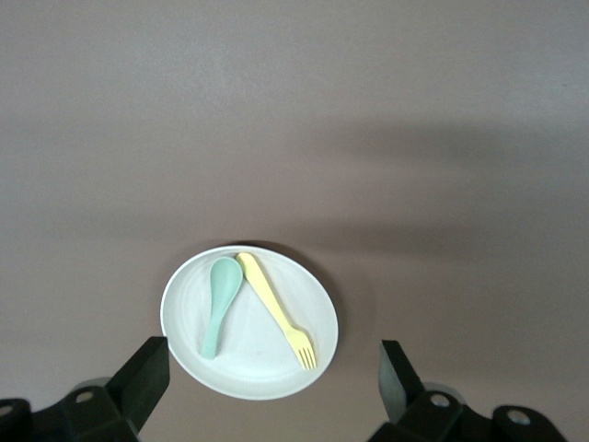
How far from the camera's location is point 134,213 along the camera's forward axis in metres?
0.39

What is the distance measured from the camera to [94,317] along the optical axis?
1.429ft

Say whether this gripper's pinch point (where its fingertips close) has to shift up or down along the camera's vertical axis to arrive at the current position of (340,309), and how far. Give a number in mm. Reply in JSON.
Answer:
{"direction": "down", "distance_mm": 34}

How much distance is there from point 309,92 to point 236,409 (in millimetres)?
399

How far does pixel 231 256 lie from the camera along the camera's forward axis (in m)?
0.39

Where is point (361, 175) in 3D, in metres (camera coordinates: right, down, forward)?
(0.063, -0.049, 0.352)

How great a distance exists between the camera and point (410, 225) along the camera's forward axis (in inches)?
14.32

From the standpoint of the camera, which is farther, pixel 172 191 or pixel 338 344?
pixel 338 344

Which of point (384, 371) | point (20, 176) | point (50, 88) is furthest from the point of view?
point (20, 176)

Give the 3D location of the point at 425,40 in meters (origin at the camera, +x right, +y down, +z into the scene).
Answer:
(0.112, -0.161, 0.309)

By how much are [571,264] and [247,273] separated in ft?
1.10

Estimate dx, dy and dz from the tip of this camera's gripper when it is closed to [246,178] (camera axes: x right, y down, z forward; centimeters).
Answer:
(-4.2, -11.0, 19.9)

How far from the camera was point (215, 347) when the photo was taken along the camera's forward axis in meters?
0.41

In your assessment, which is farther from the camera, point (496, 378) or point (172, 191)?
point (496, 378)

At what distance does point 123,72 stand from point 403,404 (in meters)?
0.36

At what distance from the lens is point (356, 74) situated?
0.32 meters

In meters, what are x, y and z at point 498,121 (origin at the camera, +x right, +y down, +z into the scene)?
(0.185, -0.095, 0.325)

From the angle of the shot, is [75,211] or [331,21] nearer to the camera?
[331,21]

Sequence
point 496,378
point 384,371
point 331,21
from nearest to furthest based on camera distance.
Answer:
1. point 384,371
2. point 331,21
3. point 496,378

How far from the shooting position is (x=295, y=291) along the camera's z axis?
396 millimetres

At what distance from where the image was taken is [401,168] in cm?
34.6

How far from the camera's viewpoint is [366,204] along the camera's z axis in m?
0.36

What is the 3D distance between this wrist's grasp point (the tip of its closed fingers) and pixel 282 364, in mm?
287

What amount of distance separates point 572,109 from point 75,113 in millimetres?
473

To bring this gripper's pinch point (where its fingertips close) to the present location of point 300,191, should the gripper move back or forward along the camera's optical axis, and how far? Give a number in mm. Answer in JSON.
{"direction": "forward", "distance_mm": 199}

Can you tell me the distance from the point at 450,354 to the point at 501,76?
29.5 centimetres

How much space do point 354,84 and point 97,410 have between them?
12.20 inches
